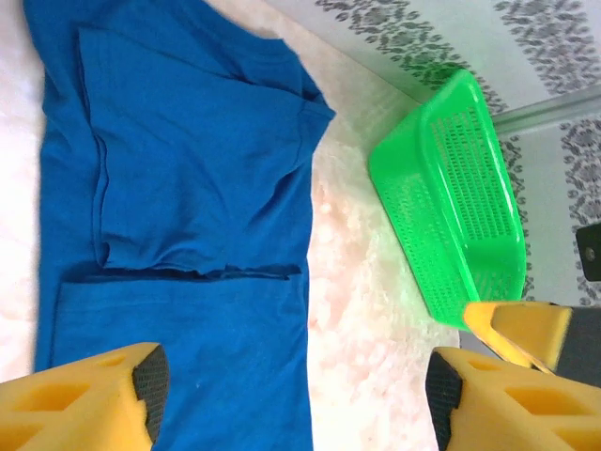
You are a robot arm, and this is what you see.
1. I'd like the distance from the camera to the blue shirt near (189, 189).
0.292 m.
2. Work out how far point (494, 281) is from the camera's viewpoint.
0.634 m.
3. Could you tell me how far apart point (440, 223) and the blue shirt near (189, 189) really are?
0.298 m.
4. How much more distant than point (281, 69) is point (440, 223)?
0.066 m.
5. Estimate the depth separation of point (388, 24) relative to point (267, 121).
0.086 m.
